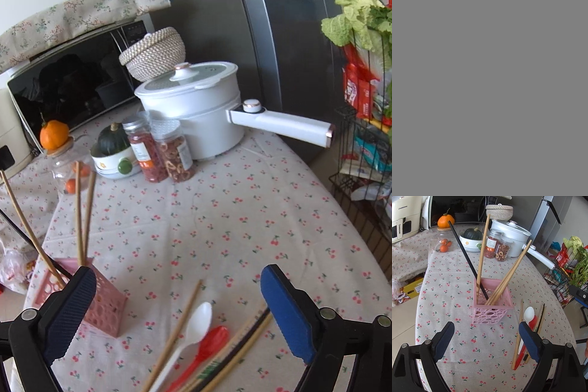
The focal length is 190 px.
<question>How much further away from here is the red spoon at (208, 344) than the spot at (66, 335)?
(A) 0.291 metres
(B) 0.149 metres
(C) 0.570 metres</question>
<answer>B</answer>
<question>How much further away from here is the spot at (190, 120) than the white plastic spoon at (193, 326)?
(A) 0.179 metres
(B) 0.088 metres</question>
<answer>A</answer>
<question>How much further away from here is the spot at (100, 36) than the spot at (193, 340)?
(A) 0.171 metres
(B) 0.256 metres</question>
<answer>B</answer>
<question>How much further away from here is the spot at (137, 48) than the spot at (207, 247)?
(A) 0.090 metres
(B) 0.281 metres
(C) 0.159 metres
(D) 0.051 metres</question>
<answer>A</answer>
